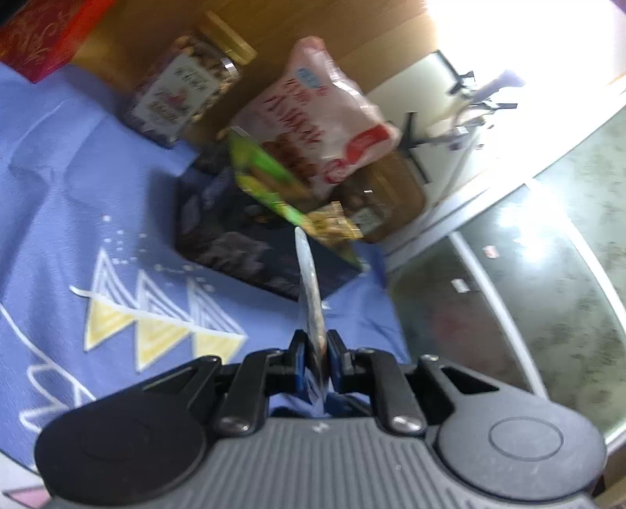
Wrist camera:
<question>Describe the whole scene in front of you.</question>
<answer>My black and grey gripper is gripping a thin, shiny metal utensil above a blue cloth printed with white and yellow designs. Beyond it are a dark box holding snack packets, a pink and white bag, a clear jar with a gold-coloured lid and part of a red carton. To the right, glass panels with pale frames show a mottled grey-green surface, and a bright light washes out the top corner.</answer>
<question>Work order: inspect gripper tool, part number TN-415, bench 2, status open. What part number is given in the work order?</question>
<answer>TN-415</answer>
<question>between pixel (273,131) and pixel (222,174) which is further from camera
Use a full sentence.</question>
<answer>Of pixel (273,131) and pixel (222,174), the one farther from the camera is pixel (273,131).</answer>
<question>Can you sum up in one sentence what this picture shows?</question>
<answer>My gripper is holding a shiny metal utensil upright over a table with a blue patterned cloth, with a dark box of packaged food and a jar nearby.</answer>
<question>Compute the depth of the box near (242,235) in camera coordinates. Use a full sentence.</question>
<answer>The box near (242,235) lies at roughly 23.1 cm from the camera.</answer>
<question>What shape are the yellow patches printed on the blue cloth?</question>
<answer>They are roughly triangular, with slanted sides.</answer>
